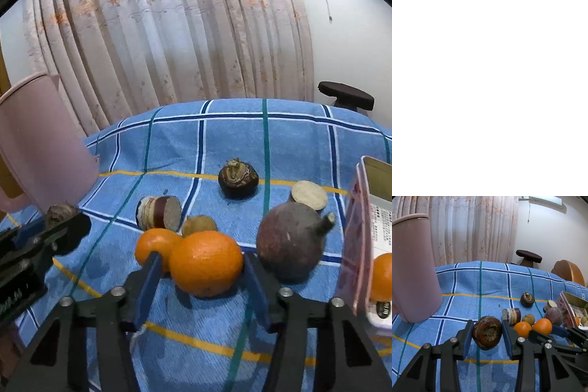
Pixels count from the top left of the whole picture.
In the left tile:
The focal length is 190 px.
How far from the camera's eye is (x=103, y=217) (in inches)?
7.84

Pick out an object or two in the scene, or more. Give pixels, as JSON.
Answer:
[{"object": "tin", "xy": [358, 241]}]

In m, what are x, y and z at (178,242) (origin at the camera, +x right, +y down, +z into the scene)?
(-0.013, 0.033, 0.129)

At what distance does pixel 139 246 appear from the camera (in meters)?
0.125

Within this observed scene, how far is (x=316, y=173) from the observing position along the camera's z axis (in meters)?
0.165

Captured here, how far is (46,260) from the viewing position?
0.076 m

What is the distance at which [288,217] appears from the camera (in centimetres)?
10.0

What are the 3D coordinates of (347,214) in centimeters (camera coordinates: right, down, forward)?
(13.6, 1.5, 12.5)

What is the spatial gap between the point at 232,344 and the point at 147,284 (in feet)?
0.223

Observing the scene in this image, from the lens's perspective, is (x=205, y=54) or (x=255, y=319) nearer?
(x=255, y=319)

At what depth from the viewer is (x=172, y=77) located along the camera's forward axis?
34.56 inches

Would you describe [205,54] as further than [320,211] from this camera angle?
Yes

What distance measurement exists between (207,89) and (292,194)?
1100mm

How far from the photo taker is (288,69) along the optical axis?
4.287 feet

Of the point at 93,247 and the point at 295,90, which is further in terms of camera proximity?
the point at 295,90

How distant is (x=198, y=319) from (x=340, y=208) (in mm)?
160

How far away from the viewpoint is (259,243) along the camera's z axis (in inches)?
4.18

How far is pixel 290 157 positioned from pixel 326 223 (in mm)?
116
